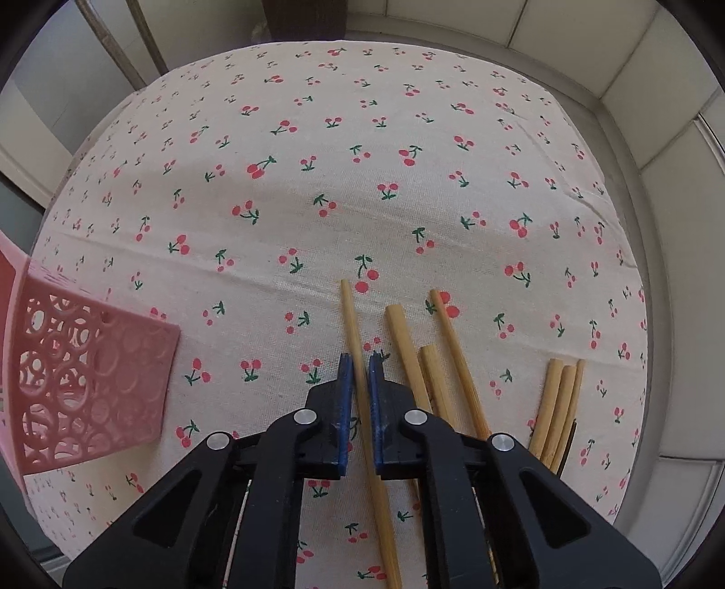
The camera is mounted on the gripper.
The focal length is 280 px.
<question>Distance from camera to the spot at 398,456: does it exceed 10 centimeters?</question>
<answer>nope</answer>
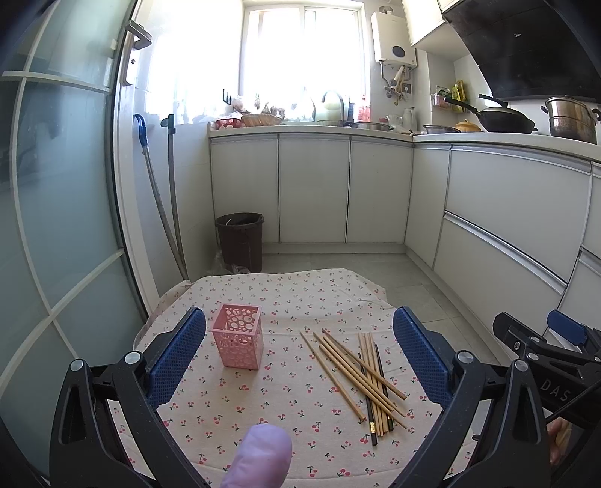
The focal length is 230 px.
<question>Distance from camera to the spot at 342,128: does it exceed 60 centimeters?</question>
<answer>yep</answer>
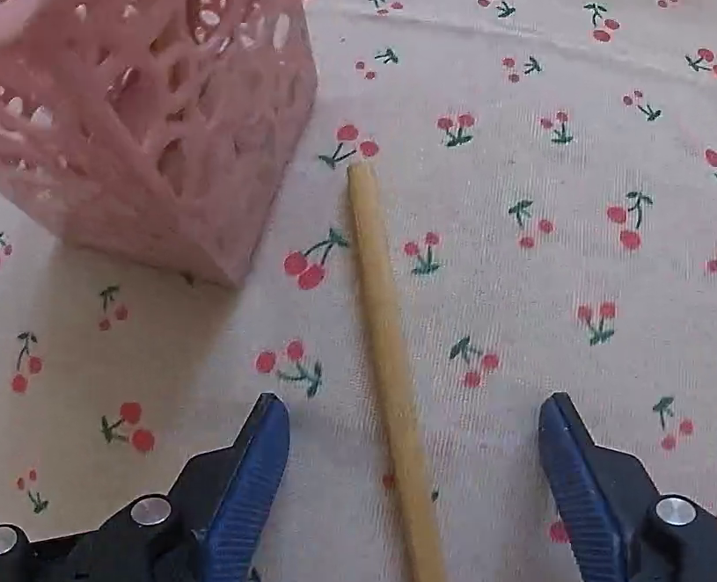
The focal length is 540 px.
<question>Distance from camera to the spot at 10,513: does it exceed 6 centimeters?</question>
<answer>yep</answer>
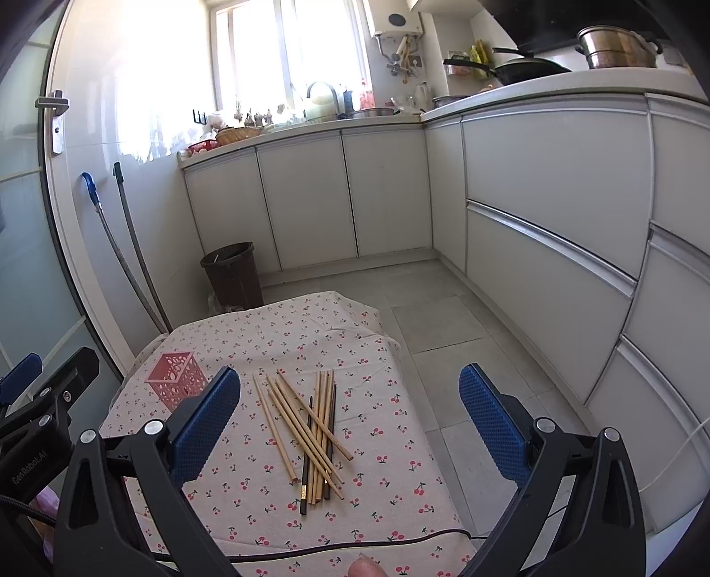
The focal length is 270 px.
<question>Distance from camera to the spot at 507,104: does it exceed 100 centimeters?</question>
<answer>nope</answer>
